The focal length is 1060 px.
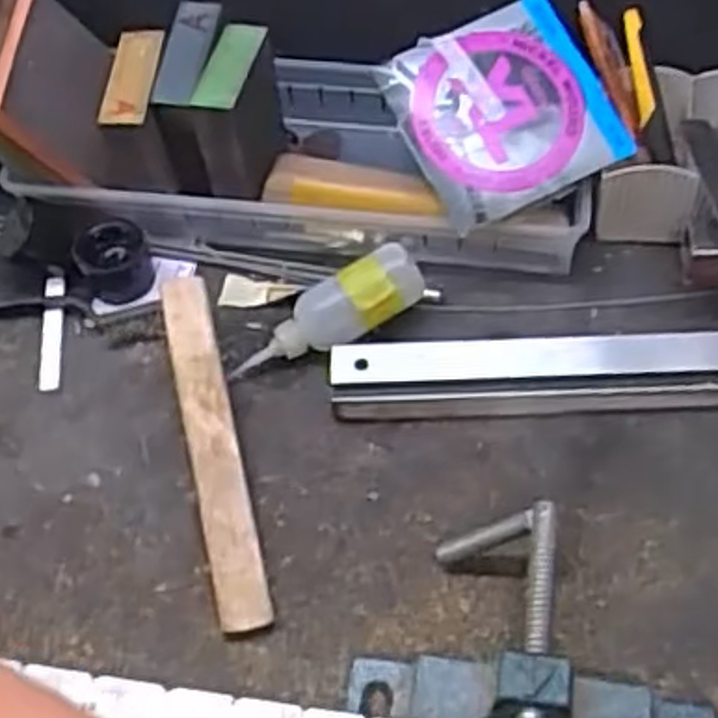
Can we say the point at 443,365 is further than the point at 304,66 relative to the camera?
No

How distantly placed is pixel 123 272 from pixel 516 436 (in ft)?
0.821

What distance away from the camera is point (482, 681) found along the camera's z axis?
46.9cm

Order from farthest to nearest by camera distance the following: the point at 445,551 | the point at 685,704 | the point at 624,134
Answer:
the point at 624,134
the point at 445,551
the point at 685,704

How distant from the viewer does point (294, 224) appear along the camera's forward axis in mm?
625

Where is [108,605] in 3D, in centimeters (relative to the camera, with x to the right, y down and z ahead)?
(-12.3, 12.1, 52.7)

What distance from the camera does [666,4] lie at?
0.589 m

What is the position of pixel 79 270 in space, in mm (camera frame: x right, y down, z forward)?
(-166, -53, 629)

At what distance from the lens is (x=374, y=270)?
57.4 cm

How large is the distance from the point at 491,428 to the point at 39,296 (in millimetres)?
279

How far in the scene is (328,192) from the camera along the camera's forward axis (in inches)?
24.07

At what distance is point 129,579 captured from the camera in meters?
0.533

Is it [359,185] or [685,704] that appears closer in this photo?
[685,704]

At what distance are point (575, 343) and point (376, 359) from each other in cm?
10.8

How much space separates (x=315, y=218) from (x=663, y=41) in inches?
8.93

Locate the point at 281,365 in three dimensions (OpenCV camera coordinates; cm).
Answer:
(-4.3, 0.3, 59.4)

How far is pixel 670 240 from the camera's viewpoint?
62.6cm

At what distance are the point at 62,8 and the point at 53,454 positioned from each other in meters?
0.273

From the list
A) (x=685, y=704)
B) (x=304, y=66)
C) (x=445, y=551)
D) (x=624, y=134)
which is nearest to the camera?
(x=685, y=704)

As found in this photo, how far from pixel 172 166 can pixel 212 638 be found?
289 millimetres

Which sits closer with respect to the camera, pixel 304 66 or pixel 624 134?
pixel 624 134

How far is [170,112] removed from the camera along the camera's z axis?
0.584 meters

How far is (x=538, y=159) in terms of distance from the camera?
57.4 centimetres
